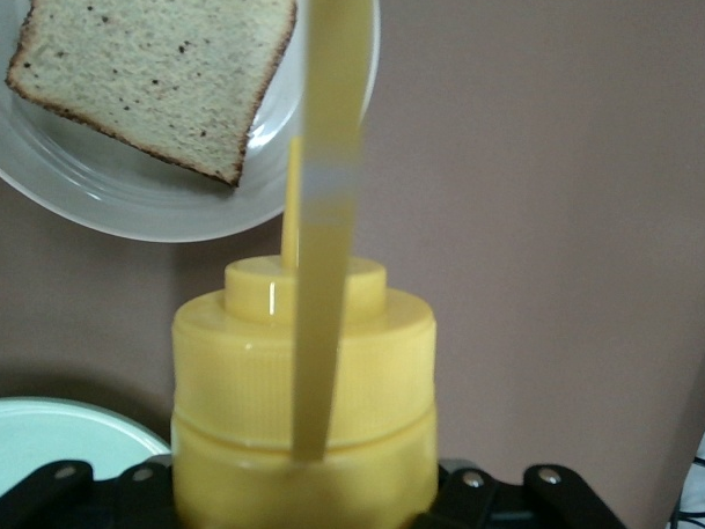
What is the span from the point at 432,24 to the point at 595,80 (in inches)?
4.55

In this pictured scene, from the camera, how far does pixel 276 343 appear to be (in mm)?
83

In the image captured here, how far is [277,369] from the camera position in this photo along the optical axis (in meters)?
0.08

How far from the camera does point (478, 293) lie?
30.1 centimetres

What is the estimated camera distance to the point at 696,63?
0.977ft

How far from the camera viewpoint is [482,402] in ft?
1.07

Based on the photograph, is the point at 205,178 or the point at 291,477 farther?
the point at 205,178

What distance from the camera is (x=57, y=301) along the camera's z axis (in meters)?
0.24

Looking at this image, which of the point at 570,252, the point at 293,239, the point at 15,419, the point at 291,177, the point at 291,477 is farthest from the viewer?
the point at 570,252

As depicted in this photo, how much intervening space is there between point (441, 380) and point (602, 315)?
0.436ft

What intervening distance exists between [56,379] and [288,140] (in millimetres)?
184

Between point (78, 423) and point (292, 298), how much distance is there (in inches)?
8.47

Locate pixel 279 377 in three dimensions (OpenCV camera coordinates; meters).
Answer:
(-0.014, 0.021, 0.083)

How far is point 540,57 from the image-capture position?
27.0 cm

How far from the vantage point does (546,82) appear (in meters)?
0.28

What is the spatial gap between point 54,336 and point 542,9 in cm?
33.3

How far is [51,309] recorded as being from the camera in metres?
0.24

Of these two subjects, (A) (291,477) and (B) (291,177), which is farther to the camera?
(B) (291,177)

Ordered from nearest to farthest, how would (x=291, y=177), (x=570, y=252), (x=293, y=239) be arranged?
(x=293, y=239) → (x=291, y=177) → (x=570, y=252)

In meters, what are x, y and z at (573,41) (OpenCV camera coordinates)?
(0.135, -0.136, 0.273)

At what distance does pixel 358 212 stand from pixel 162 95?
0.392ft

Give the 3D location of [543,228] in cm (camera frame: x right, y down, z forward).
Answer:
(12.8, -2.4, 30.1)

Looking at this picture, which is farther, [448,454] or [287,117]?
[448,454]
